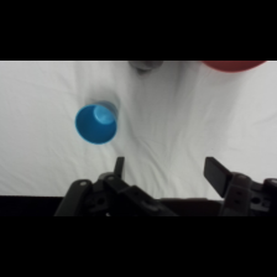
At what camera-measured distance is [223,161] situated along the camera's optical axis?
39.7cm

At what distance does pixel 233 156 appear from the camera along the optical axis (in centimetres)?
39.0

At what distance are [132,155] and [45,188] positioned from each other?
0.296m

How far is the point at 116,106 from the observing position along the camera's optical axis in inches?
13.58

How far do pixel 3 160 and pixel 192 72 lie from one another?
53.7 centimetres

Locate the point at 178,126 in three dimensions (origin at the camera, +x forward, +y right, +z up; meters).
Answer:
(0.360, 0.095, 0.033)

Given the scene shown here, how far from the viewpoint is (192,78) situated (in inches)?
12.39

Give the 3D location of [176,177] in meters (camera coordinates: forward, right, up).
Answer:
(0.424, 0.105, -0.105)

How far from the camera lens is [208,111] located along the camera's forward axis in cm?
34.3

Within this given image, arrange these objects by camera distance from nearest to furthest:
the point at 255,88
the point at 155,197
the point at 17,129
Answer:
the point at 255,88, the point at 17,129, the point at 155,197

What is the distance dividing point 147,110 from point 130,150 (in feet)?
0.372

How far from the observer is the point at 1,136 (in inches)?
15.18

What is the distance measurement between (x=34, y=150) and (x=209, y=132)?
0.457 meters

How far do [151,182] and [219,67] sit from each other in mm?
321

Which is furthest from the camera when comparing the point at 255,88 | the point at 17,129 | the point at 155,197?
the point at 155,197

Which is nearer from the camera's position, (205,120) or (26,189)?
(205,120)

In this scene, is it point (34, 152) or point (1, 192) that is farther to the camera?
point (1, 192)

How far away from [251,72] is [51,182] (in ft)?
1.891

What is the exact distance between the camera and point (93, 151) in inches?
15.60

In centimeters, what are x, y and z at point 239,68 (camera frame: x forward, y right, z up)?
(25.4, 17.0, 12.2)

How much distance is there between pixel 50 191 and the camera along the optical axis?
459 millimetres

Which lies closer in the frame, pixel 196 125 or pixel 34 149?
pixel 196 125

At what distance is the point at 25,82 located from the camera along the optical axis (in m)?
0.328
